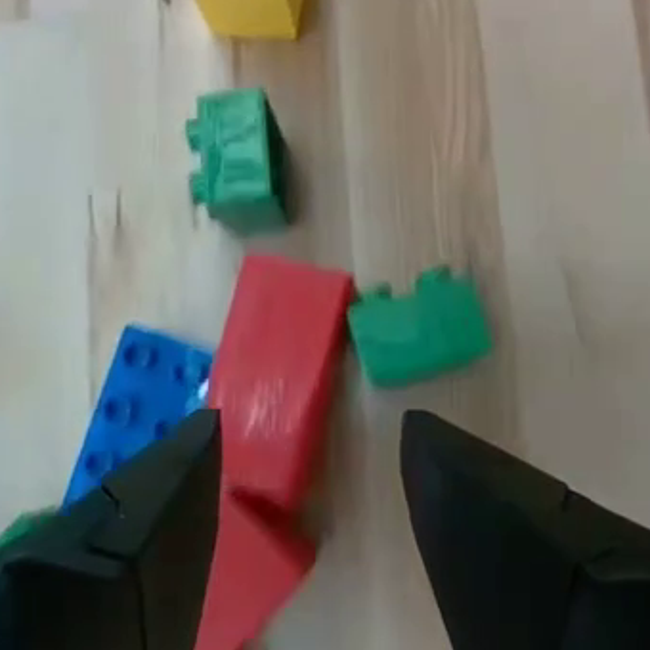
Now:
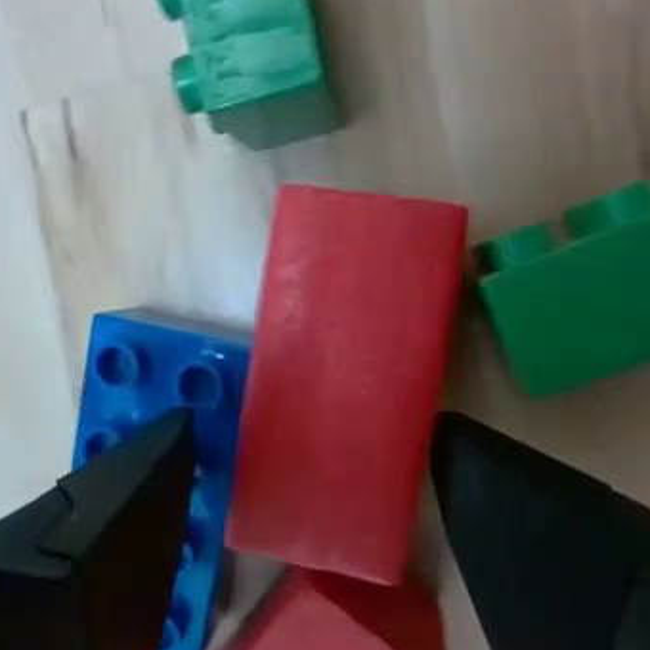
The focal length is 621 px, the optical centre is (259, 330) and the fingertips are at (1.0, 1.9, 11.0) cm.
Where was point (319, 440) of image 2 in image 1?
[255, 411]
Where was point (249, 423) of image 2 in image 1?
[213, 400]
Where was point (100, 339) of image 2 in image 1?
[127, 339]
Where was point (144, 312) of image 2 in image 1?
[155, 327]
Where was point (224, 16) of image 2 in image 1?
[223, 155]
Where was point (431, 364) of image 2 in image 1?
[322, 367]
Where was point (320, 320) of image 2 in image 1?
[259, 339]
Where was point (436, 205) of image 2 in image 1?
[335, 274]
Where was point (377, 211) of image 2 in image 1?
[300, 275]
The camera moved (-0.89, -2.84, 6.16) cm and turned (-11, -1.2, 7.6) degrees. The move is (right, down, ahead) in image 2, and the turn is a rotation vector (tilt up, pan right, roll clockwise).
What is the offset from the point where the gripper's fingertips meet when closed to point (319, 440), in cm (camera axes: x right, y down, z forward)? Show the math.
In image 1: (255, 411)
Lens distortion: small
With the camera's turn undone = (255, 411) rotated by (11, 1.2, -7.6) degrees = (271, 291)
Shift in y = 291 - 440 = -149 px
Pixels from centre = 291 - 330 = -39 px
Depth = (focal length * move down - pixels from centre * move ahead) / shift = (621 * (-2.84) - (-39) * 6.16) / (-149) = (-1763.64 - (-240.24)) / (-149) = -1523.4 / (-149) = 10.2 cm
Right of the camera = (x - centre x) * depth / focal length = (319 - 259) * 10.2 / 621 = 1.0 cm
Down from the camera = (y - centre y) * depth / focal length = (440 - 330) * 10.2 / 621 = 1.8 cm
From the fingertips = (right, down, depth) - fingertips = (1.0, 1.8, 10.2) - (1.0, 1.9, 11.0) = (0.0, -0.1, -0.8) cm
Would the fingertips close on that exact spot? yes
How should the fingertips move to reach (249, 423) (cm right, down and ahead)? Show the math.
In image 1: (213, 400)
Lens distortion: small
With the camera's turn undone = (213, 400) rotated by (11, 1.2, -7.6) degrees = (228, 285)
Shift in y = 285 - 423 = -138 px
Pixels from centre = 285 - 330 = -45 px
Depth = (focal length * move down - pixels from centre * move ahead) / shift = (621 * (-2.84) - (-45) * 6.16) / (-138) = (-1763.64 - (-277.2)) / (-138) = -1486.44 / (-138) = 10.8 cm
Right of the camera = (x - centre x) * depth / focal length = (249 - 259) * 10.8 / 621 = -0.2 cm
Down from the camera = (y - centre y) * depth / focal length = (423 - 330) * 10.8 / 621 = 1.6 cm
From the fingertips = (right, down, depth) - fingertips = (-0.2, 1.6, 10.8) - (1.0, 1.9, 11.0) = (-1.2, -0.3, -0.2) cm
Would the fingertips close on that exact spot? yes
